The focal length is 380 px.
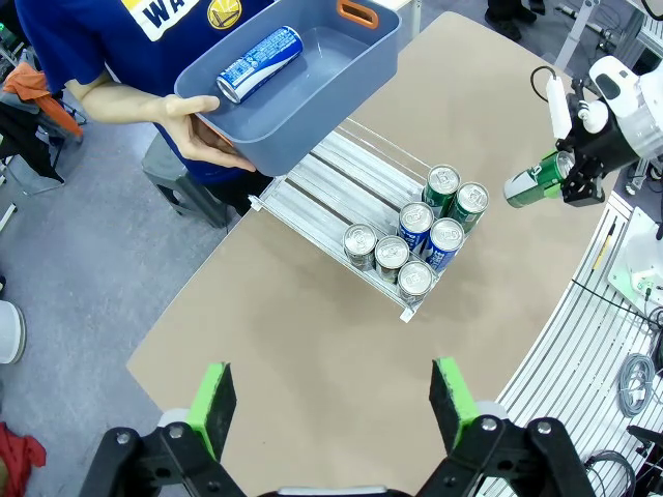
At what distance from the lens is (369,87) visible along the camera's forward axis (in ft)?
1.502

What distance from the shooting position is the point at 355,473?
579 mm

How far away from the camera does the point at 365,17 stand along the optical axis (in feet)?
1.480

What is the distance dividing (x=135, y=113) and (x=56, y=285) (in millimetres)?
1858

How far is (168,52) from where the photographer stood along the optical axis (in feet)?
1.619

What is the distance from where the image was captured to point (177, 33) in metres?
0.480

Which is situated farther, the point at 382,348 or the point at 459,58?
the point at 459,58

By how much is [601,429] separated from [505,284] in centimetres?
47.5

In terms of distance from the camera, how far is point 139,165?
1.878 metres

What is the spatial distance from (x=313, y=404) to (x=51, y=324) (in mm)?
1896

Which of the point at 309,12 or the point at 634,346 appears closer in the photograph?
the point at 309,12

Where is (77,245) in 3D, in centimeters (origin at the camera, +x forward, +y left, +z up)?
(178.6, 146.6, 2.8)

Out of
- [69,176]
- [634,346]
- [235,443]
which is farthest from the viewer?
[69,176]

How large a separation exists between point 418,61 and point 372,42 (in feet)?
1.231

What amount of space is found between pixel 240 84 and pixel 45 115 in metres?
2.032

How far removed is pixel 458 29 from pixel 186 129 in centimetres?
76.1

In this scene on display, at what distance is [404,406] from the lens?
60.4 centimetres

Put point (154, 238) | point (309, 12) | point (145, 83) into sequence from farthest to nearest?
point (154, 238) → point (145, 83) → point (309, 12)

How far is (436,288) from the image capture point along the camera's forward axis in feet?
2.143

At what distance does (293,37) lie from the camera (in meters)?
0.457

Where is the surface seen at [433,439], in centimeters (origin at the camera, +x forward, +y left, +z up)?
(58.1, -17.6, -33.1)

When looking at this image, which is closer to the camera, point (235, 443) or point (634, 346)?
point (235, 443)

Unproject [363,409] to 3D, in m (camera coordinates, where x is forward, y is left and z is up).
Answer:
(0.611, -0.052, -0.278)
